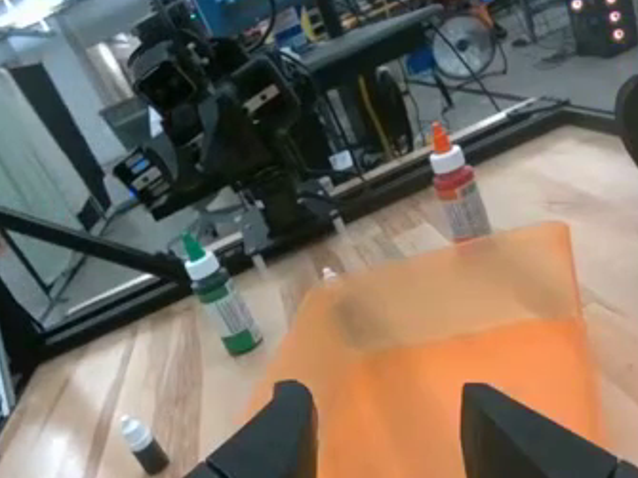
In gripper-forward terms, how far away is the orange sheet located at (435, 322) from the tips? -> about 33.4 centimeters
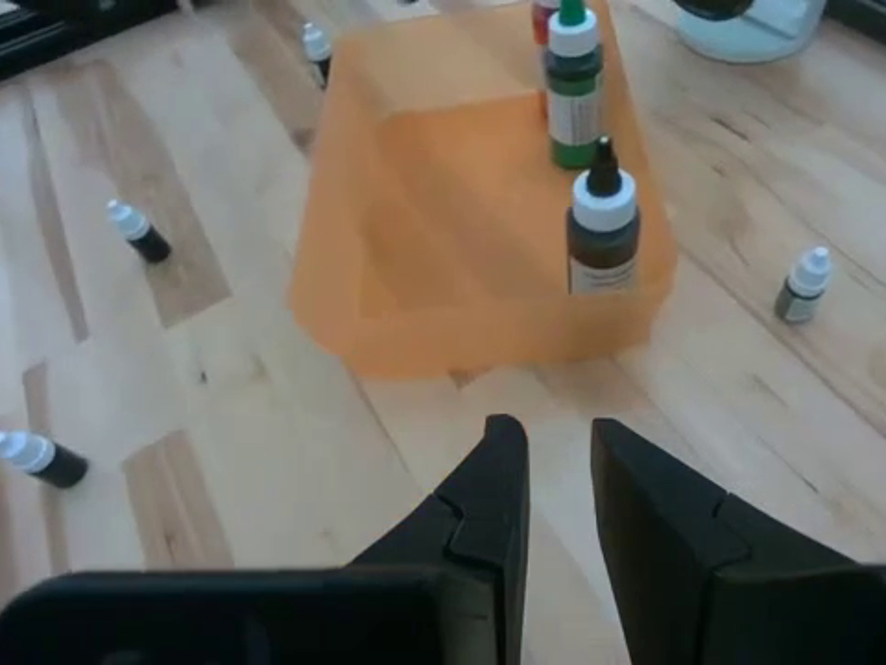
In gripper-forward terms, how far away is the cap located at (26, 449) from the tips? -> about 16.4 centimeters
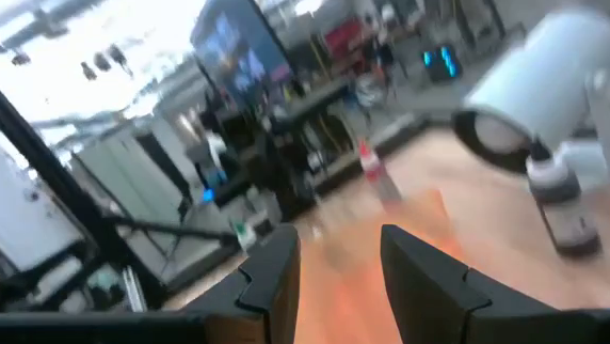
In gripper-forward terms, how far away is the white cylinder from the tips? -> about 24.5 centimeters
